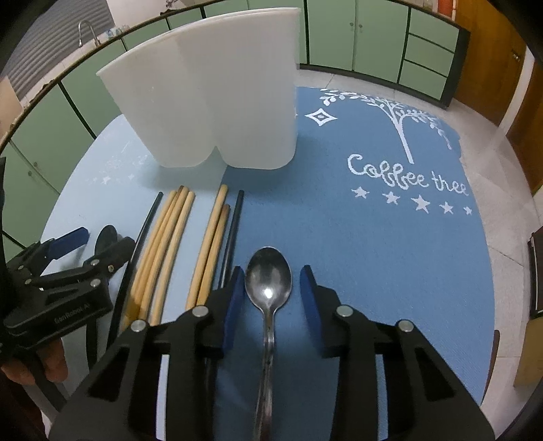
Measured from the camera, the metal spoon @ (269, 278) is 12 centimeters away.
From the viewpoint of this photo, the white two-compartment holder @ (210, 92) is 11 centimeters away.
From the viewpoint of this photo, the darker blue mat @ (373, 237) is 13 centimeters away.
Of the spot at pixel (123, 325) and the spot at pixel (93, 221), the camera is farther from the spot at pixel (93, 221).
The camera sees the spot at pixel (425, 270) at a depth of 11 centimeters.
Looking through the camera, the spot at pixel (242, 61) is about 8 centimeters away.
